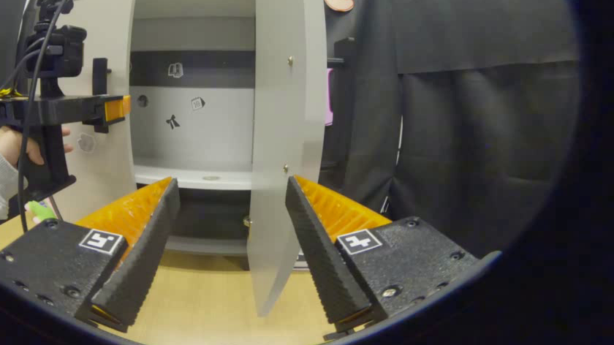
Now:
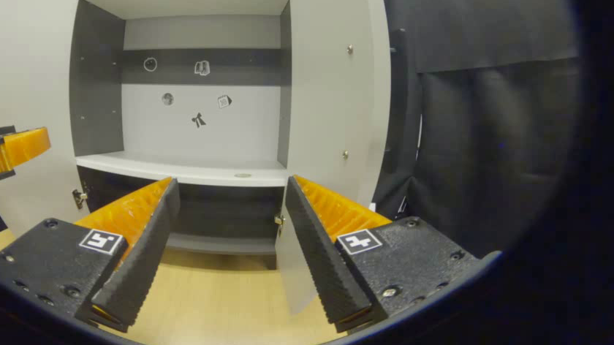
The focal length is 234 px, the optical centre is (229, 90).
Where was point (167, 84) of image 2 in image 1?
[142, 86]
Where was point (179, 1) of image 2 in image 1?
[150, 5]
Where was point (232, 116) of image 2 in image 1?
[205, 118]
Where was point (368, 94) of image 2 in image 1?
[302, 110]
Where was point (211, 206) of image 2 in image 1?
[185, 207]
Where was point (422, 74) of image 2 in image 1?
[402, 74]
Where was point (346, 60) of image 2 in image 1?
[289, 71]
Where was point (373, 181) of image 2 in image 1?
hidden
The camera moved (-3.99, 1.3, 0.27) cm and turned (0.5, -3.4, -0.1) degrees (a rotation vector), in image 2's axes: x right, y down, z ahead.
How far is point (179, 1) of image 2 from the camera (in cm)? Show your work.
Match in image 1: (150, 5)
Lens distortion: too large to triangulate
Depth by eye ≈ 53.5 cm
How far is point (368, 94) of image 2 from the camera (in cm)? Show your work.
Match in image 1: (302, 110)
Lens distortion: too large to triangulate
Depth by eye ≈ 14.4 cm
